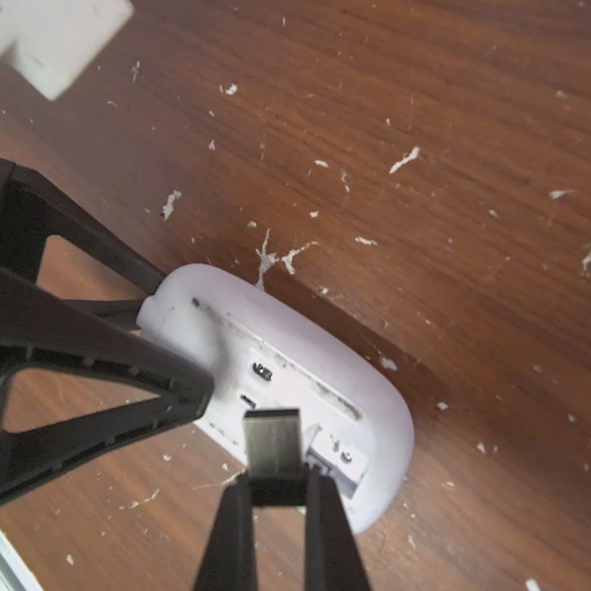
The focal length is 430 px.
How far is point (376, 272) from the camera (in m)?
0.16
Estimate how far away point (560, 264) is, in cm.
13.9
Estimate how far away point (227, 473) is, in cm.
18.4
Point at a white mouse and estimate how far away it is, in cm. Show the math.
Position in the image: (277, 364)
Edges: (144, 301), (403, 478)
Size in pixels = √((403 − 144)² + (478 − 301)²) = 314 px
Actual size ≈ 10.7 cm
Depth = focal length × actual size ÷ size in pixels = 430 × 10.7 ÷ 314 = 14.7 cm
